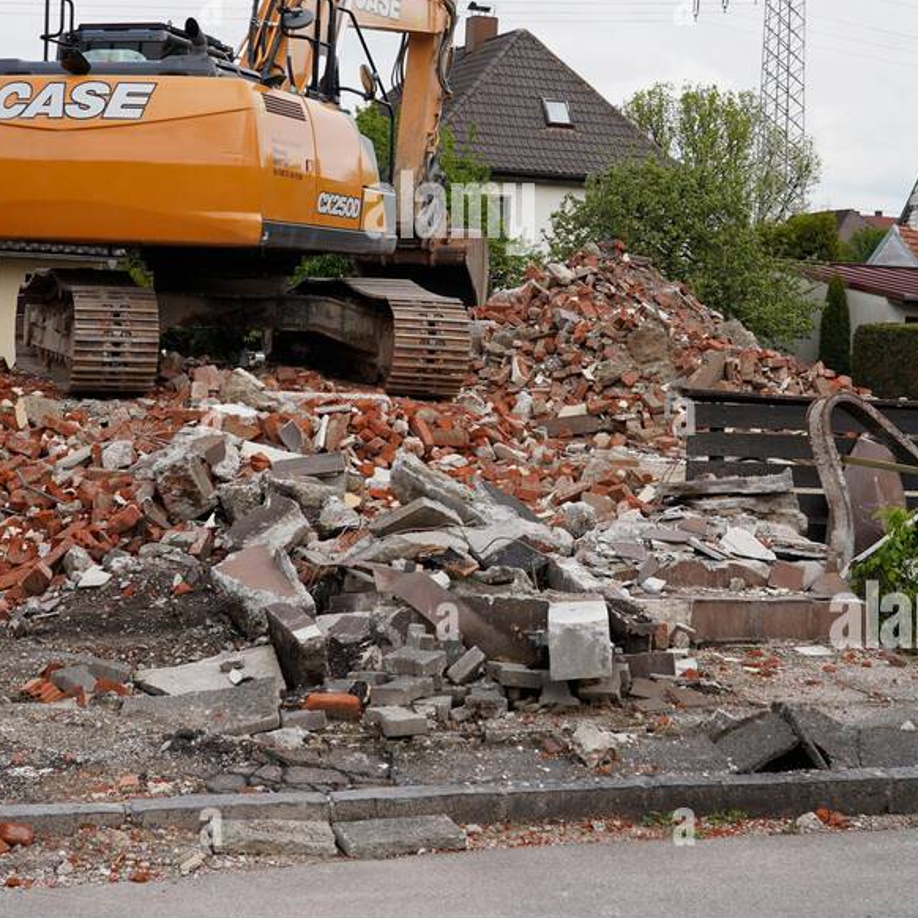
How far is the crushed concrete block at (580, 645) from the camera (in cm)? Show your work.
Edge pixels: (580, 598), (580, 681)
Physical size: about 36.2 cm
Apparent size = 681 - 598 = 83 px
Focal length: about 1610 px
Distance from the camera = focal length * physical size / apparent size = 1610 * 36.2 / 83 = 702.2 cm
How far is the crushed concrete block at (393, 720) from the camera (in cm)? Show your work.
Edge pixels: (363, 722), (432, 722)
Physical size: about 28.7 cm
Apparent size = 432 - 363 = 69 px
Distance from the camera = focal length * physical size / apparent size = 1610 * 28.7 / 69 = 669.7 cm
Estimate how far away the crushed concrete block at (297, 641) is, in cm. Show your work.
Edge pixels: (281, 603), (315, 688)
Physical size: about 42.1 cm
Apparent size = sqrt((315 - 281)^2 + (688 - 603)^2) = 92 px
Distance from the camera = focal length * physical size / apparent size = 1610 * 42.1 / 92 = 736.8 cm
